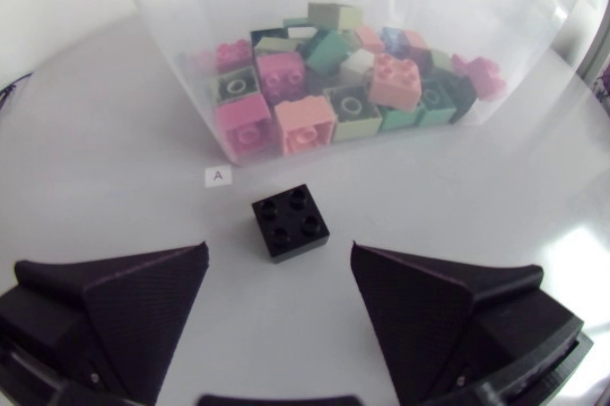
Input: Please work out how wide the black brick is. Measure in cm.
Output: 3
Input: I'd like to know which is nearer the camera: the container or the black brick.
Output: container
